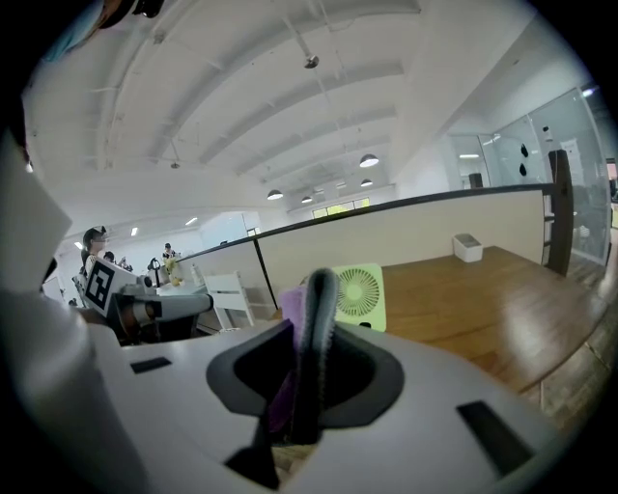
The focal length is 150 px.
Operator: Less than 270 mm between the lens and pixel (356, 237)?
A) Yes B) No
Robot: B
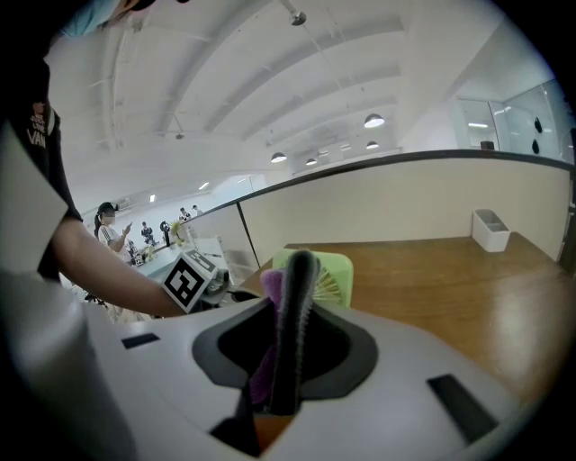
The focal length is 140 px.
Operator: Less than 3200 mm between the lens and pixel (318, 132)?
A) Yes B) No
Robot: B
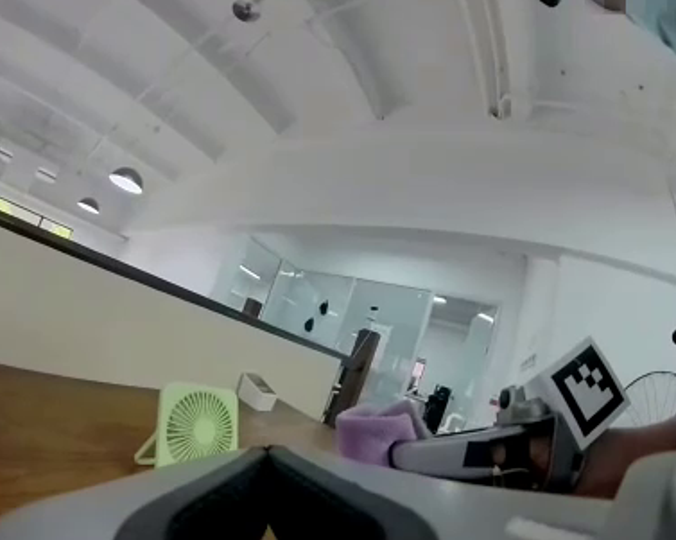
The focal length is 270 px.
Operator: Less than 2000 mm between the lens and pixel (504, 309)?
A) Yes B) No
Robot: B
